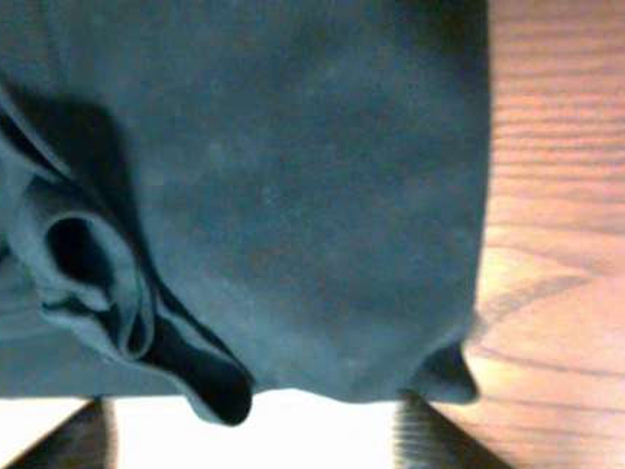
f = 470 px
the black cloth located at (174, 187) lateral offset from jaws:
Left: 2.8 cm
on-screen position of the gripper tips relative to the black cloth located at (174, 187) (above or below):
Below
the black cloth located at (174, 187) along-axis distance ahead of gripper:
9.2 cm
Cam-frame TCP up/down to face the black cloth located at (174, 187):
Up
